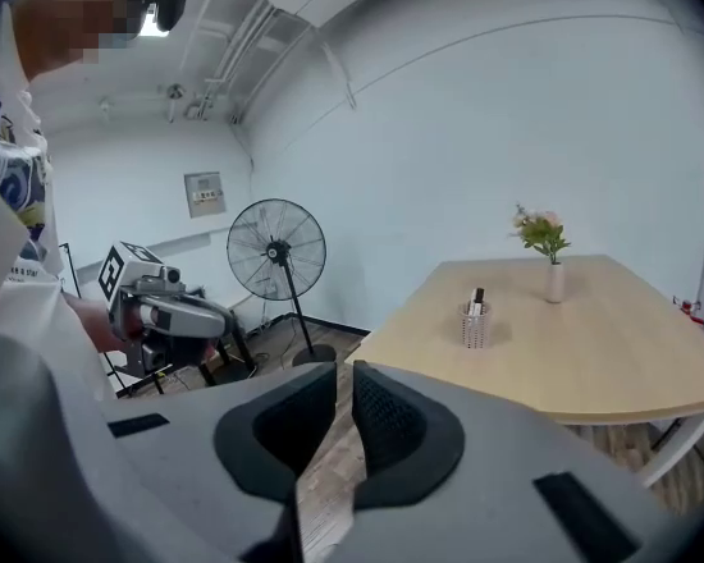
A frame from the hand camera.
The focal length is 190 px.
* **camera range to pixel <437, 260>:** 1.24 metres
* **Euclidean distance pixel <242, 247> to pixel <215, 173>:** 1.52 metres
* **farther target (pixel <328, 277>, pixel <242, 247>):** Pixel <328, 277>
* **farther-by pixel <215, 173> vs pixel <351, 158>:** 0.58 metres
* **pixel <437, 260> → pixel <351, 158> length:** 1.02 metres
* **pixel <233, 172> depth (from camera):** 2.09 metres
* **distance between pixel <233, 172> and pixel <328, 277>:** 1.95 metres
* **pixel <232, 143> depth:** 2.00 metres
